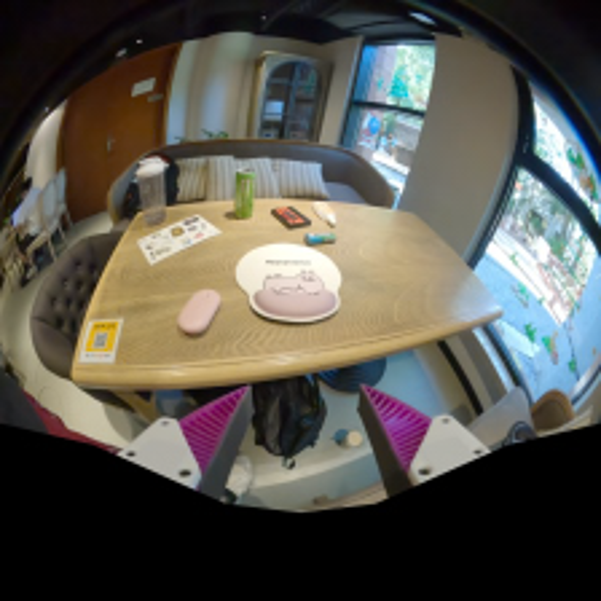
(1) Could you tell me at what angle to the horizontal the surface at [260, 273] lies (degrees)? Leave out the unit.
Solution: 1
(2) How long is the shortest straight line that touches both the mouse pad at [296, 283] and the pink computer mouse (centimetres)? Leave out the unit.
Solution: 5.6
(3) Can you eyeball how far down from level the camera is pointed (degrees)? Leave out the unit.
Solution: 46
